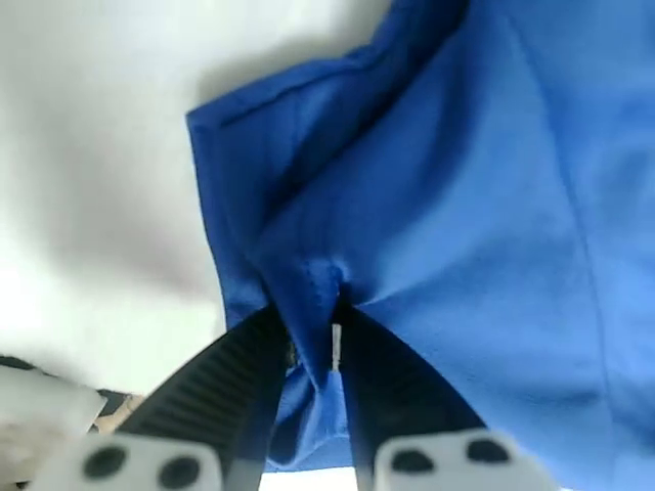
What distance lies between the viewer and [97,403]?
143 millimetres

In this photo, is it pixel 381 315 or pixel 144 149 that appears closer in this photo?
pixel 144 149

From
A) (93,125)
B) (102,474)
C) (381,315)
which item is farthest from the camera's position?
(381,315)

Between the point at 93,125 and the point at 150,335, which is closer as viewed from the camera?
the point at 93,125

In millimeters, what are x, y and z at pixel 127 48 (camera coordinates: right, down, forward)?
(-37, -37, 90)

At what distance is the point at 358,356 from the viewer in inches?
4.10

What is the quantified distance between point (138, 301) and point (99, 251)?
1.7 cm

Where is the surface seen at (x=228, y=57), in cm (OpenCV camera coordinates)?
(-1.8, -3.5, 8.9)

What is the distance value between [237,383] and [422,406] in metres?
0.037

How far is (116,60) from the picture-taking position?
3.61 inches

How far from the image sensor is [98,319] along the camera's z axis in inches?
5.04

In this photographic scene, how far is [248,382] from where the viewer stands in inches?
3.80

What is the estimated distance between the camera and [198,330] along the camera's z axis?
0.128 meters

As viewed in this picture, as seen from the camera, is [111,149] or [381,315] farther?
[381,315]

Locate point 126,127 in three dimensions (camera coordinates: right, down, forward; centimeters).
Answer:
(-4.1, -2.3, 9.8)

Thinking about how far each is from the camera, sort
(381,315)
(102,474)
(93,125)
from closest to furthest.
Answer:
(102,474)
(93,125)
(381,315)

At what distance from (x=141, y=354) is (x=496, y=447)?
0.099 m

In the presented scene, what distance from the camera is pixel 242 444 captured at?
0.083 metres

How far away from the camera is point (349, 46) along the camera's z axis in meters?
0.088

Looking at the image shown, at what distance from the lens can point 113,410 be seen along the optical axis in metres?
0.148

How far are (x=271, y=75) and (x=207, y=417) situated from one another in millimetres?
67

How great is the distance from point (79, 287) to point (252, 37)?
8.0cm

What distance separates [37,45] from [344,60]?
0.198 ft
